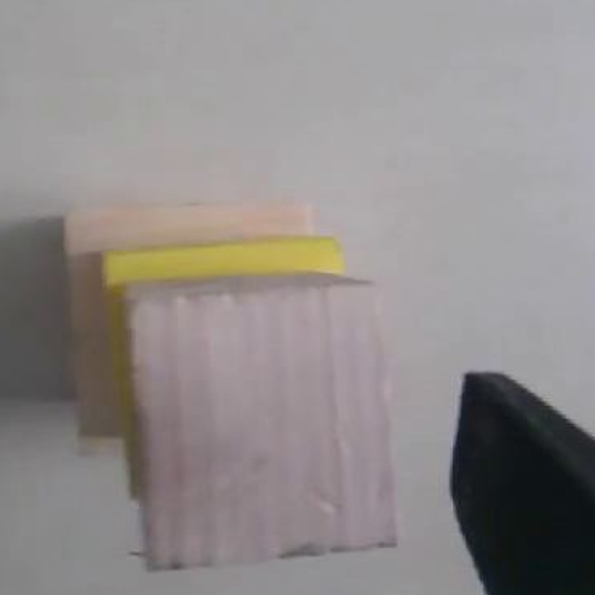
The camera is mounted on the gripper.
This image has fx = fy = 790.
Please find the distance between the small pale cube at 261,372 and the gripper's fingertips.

1.2 in

